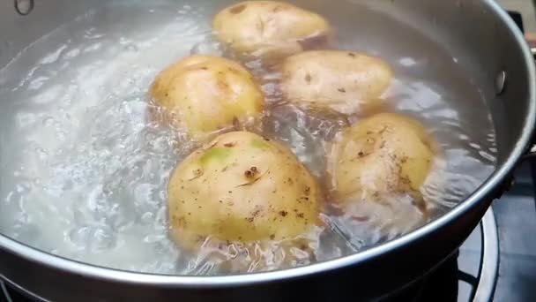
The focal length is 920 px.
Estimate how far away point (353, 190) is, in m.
0.498
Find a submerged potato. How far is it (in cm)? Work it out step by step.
Pixel: (241, 193)
Opposite edges: (169, 197), (317, 188)
Apparent size = √((317 - 169)² + (197 - 188)²) = 148 px
Physical size ≈ 7.8 cm
Depth = focal length × physical size / apparent size = 920 × 7.8 / 148 = 48.5 cm
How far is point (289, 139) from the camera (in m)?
0.549
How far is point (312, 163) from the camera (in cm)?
53.1
